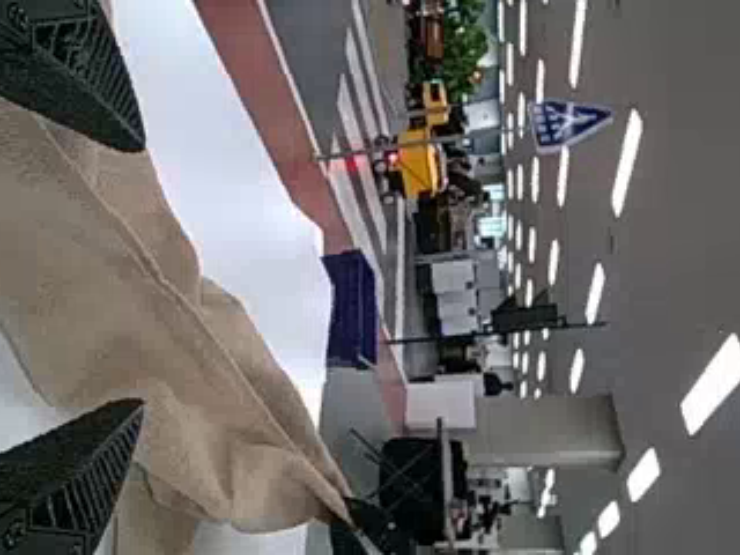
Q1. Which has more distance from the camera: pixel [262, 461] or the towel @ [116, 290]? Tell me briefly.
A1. I'd go with pixel [262, 461].

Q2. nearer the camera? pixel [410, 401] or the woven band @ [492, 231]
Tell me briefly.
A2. This photo doesn't show any woven band.

